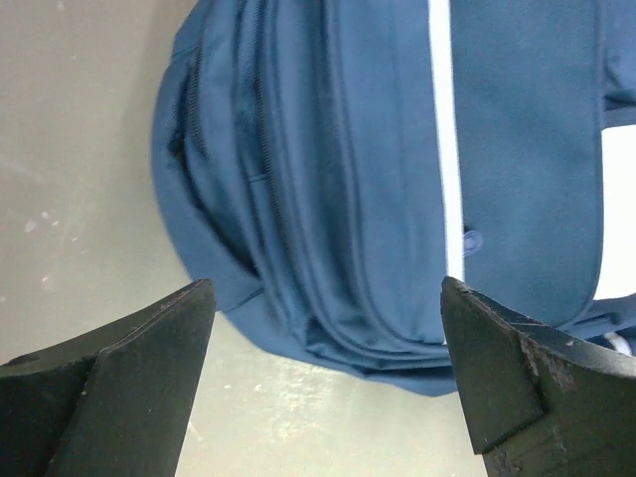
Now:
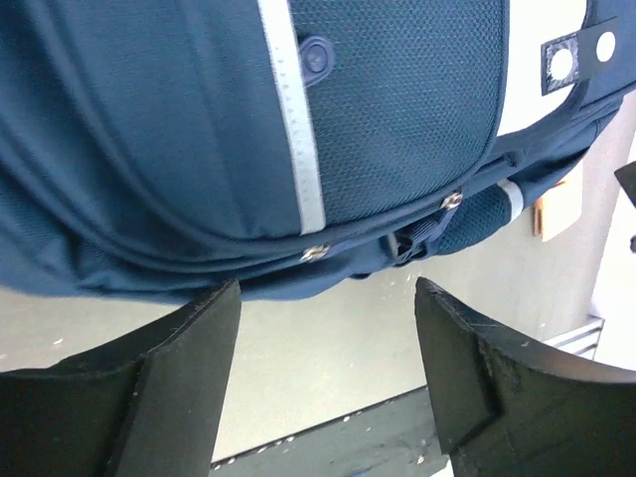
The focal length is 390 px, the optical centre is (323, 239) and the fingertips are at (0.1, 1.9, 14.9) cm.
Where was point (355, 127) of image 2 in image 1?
[491, 283]
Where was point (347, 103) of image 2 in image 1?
[487, 268]
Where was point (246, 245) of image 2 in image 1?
[409, 344]
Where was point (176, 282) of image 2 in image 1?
[356, 360]
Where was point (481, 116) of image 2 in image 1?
[581, 284]
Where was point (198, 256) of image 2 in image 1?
[376, 346]
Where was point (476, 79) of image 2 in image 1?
[577, 260]
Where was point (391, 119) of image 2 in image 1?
[514, 281]
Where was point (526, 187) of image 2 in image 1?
[633, 343]
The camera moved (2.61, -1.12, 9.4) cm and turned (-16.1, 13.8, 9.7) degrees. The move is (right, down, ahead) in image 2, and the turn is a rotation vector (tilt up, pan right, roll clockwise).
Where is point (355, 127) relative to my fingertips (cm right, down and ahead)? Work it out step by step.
Match in image 1: (491, 283)
Lens distortion: small, but the shift is too small to rely on once the turn is undone
Estimated depth ~ 13.9 cm
Right of the camera = (x - centre x) * depth / focal length = (355 - 323) * 13.9 / 390 = 1.1 cm
Down from the camera = (y - centre y) * depth / focal length = (127 - 239) * 13.9 / 390 = -4.0 cm
From the fingertips = (right, down, depth) - fingertips = (1.1, -4.0, 13.9) - (0.1, 1.9, 14.9) = (1.0, -5.9, -1.0) cm
Would the fingertips close on that exact spot? no
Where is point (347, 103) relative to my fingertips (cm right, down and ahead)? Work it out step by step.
Match in image 1: (487, 268)
Lens distortion: small
Without the rotation = (487, 268) rotated by (16.1, -13.8, -9.7) degrees = (381, 140)
Parallax in y = 140 - 103 = 37 px
Pixels from centre = 140 - 239 = -99 px
Depth = (focal length * move down - pixels from centre * move ahead) / parallax = (390 * (-1.12) - (-99) * 9.4) / 37 = (-436.8 - (-930.6)) / 37 = 493.8 / 37 = 13.3 cm
Right of the camera = (x - centre x) * depth / focal length = (347 - 323) * 13.3 / 390 = 0.8 cm
Down from the camera = (y - centre y) * depth / focal length = (103 - 239) * 13.3 / 390 = -4.6 cm
From the fingertips = (right, down, depth) - fingertips = (0.8, -4.6, 13.3) - (0.1, 1.9, 14.9) = (0.7, -6.5, -1.6) cm
Would the fingertips close on that exact spot? no
